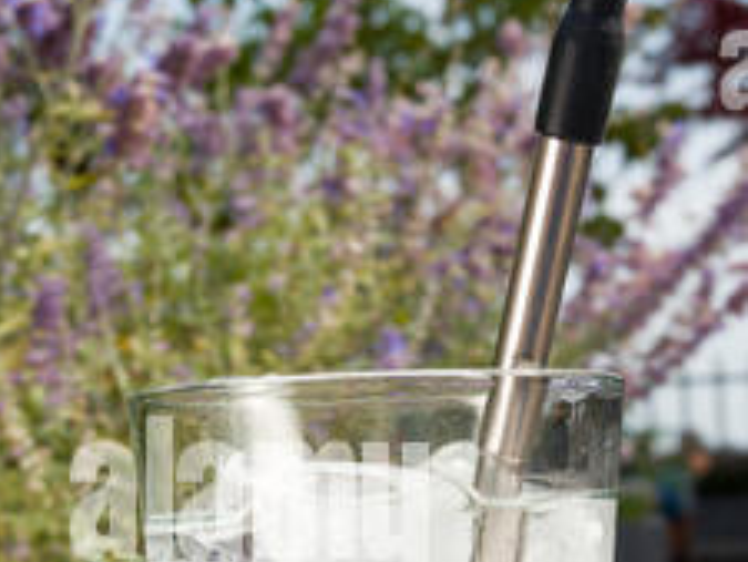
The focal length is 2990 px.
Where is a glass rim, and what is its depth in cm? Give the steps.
Position in the image: (374, 384)
Edge pixels: (131, 397), (620, 374)
Size in pixels = √((620 − 131)² + (397 − 374)²) = 490 px
Physical size ≈ 8.7 cm
Distance = focal length × physical size / size in pixels = 2990 × 8.7 / 490 = 53.1 cm
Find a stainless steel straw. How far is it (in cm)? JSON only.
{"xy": [503, 527], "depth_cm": 52.8}
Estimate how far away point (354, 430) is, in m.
0.520
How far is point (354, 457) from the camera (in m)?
0.522
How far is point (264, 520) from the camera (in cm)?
52.9
